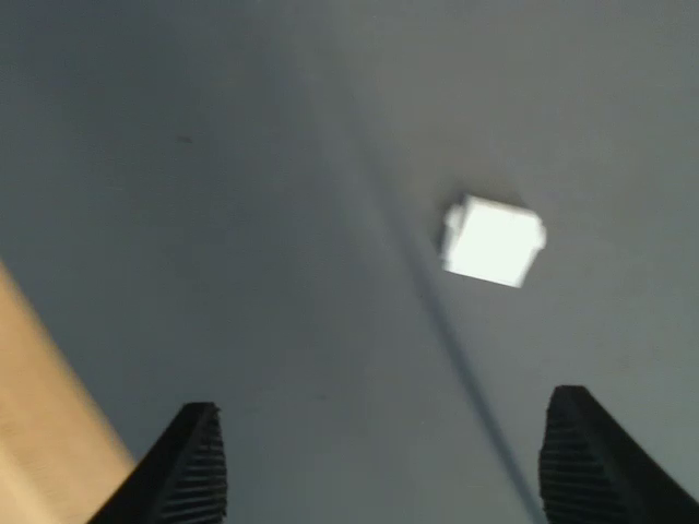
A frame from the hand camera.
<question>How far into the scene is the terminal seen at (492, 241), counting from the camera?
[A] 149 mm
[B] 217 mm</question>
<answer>B</answer>
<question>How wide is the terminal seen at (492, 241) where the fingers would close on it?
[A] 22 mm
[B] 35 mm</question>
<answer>B</answer>
